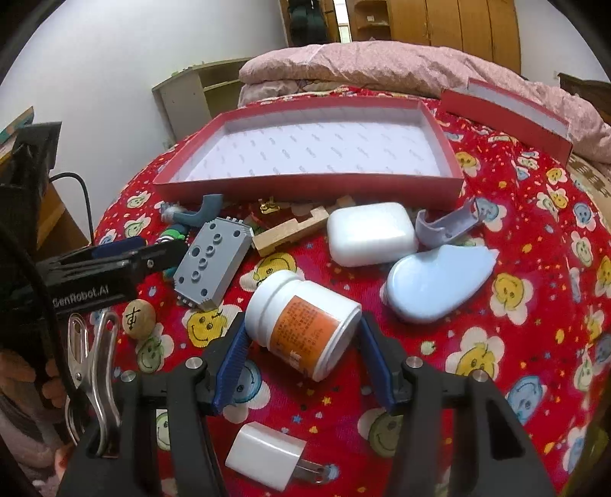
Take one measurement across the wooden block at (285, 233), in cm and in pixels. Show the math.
True size: about 5.4 cm
Edges: (254, 247), (329, 215)
Apparent size = sqrt((329 - 254)^2 + (247 - 215)^2) = 82 px
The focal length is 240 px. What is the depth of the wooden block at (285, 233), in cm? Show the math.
Depth = focal length * true size / apparent size = 240 * 5.4 / 82 = 15.8 cm
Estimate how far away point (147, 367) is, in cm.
12.1
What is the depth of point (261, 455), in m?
0.07
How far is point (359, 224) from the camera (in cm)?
13.7
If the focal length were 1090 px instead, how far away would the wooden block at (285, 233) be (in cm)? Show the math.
Depth = focal length * true size / apparent size = 1090 * 5.4 / 82 = 71.8 cm
